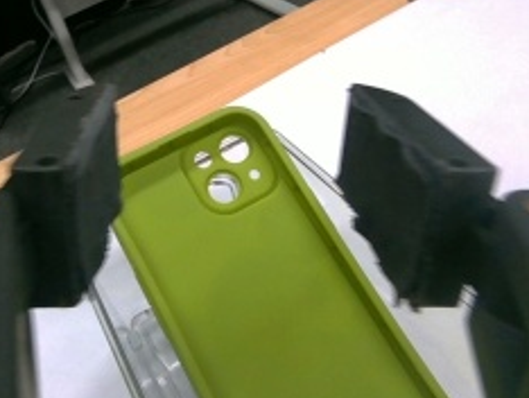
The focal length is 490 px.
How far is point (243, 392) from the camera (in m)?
0.172
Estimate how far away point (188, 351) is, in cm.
17.2
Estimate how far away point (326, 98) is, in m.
0.341
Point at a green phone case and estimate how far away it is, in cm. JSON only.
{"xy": [288, 338], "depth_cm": 18.0}
